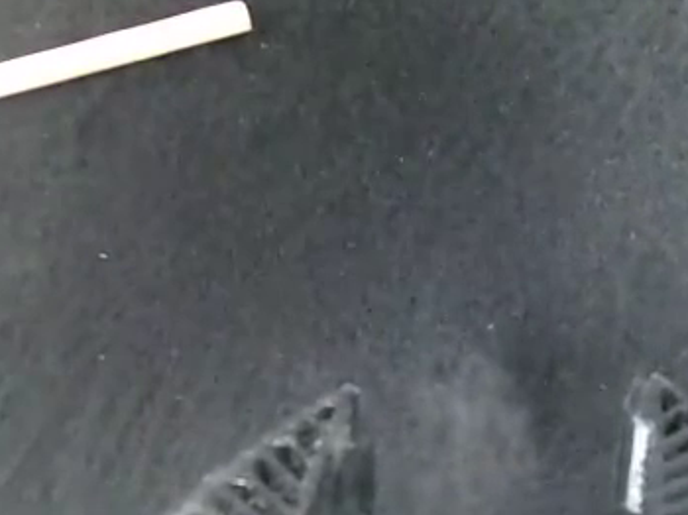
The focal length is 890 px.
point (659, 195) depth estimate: 16 centimetres
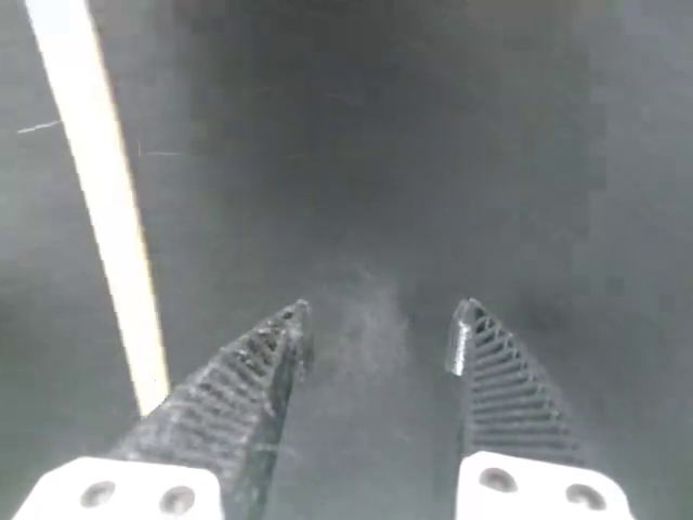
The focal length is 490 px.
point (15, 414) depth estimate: 19 centimetres
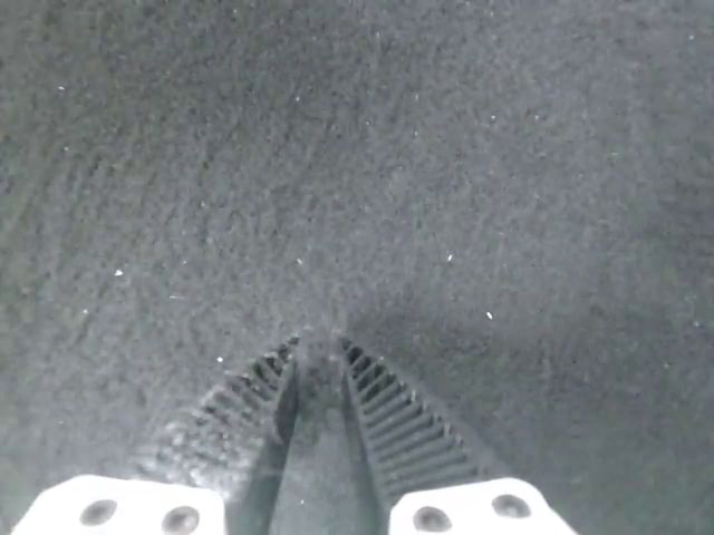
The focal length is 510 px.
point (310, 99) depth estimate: 15 centimetres
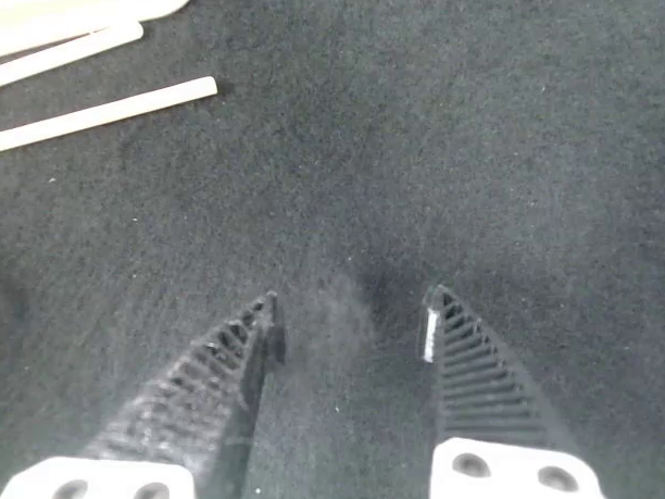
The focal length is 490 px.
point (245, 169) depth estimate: 17 centimetres
